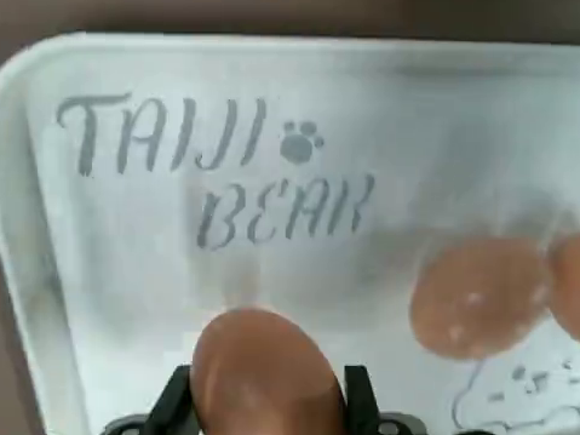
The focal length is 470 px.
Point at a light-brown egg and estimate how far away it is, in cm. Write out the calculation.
Location: (481, 297)
Edge pixels: (412, 298), (549, 298)
Size in pixels = 549 - 412 = 137 px
Real size ~ 5.1 cm
Depth = focal length * real size / size in pixels = 470 * 5.1 / 137 = 17.5 cm
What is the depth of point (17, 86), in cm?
13.3
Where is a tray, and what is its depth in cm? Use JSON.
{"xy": [173, 179], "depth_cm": 15.7}
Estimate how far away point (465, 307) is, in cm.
17.0
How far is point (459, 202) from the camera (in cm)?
19.2
